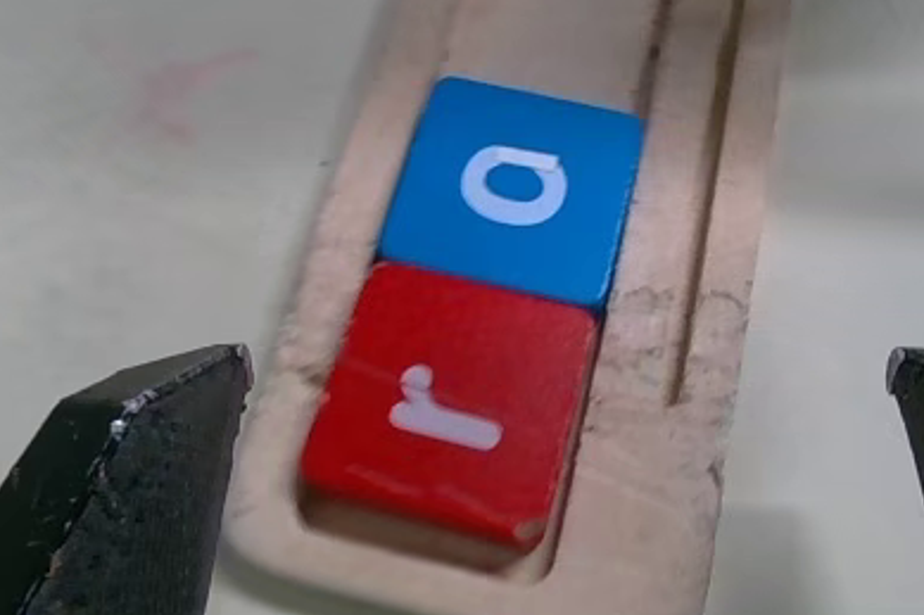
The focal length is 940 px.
**Question:** Is the width of the red block at (452, 402) above 0.06 meters?
A. Yes B. No
**Answer:** B

**Question:** will need to grip the blue block at (516, 184), how wide is it
A. 0.04 meters B. 0.06 meters
**Answer:** A

**Question:** From the camera, how far is the blue block at (516, 184)?
A. 0.25 meters B. 0.15 meters
**Answer:** B

**Question:** Can you tell how far the red block at (452, 402) is from the camera?
A. 0.27 meters B. 0.19 meters C. 0.39 meters D. 0.13 meters
**Answer:** D

